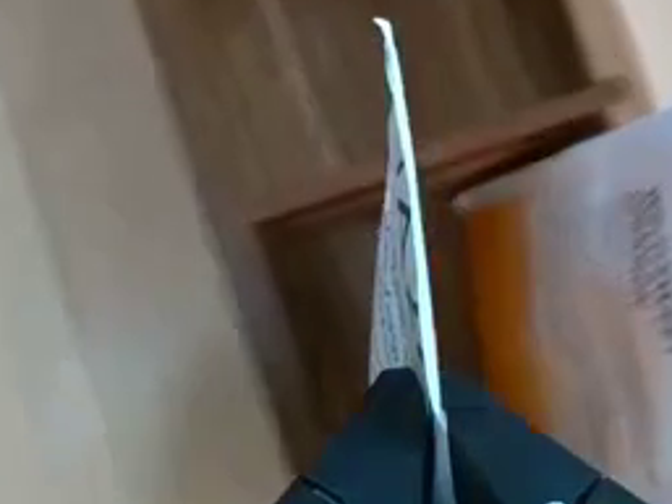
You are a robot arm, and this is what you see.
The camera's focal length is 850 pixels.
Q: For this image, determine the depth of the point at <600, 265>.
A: approx. 13.4 cm
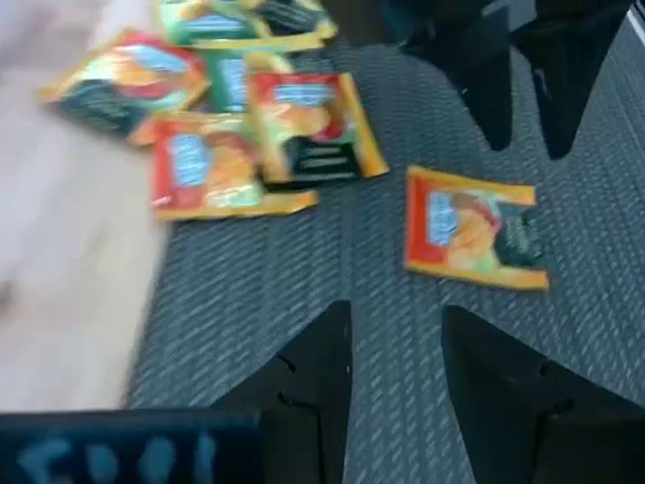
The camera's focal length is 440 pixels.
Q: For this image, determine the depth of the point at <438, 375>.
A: approx. 18.6 cm
